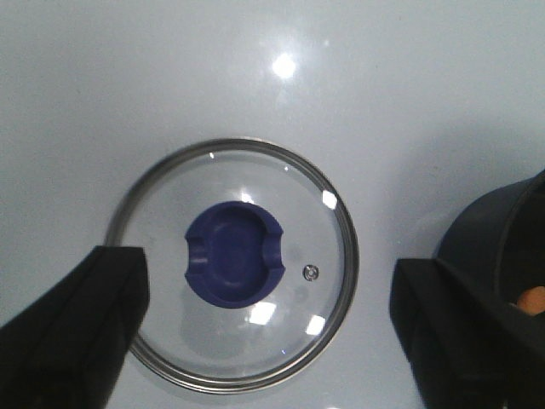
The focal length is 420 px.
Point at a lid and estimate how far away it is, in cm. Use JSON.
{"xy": [243, 229], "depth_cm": 25.2}
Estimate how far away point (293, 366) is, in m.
0.285
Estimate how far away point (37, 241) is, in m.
0.291
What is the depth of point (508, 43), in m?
0.355
